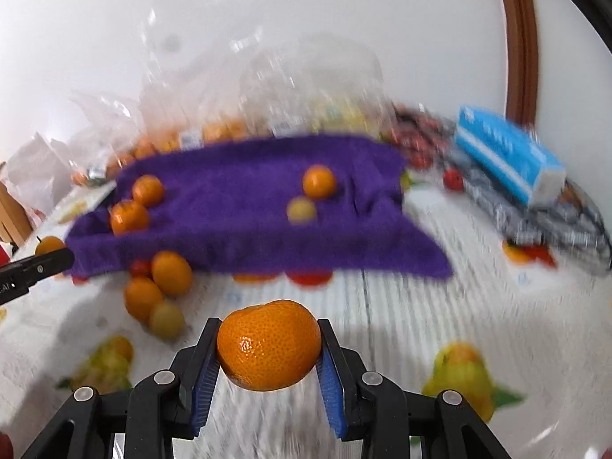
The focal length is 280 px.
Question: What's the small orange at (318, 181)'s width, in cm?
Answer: 3.3 centimeters

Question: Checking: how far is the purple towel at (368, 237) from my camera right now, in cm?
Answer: 18.7 centimeters

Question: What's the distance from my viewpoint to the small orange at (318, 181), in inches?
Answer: 10.2 inches

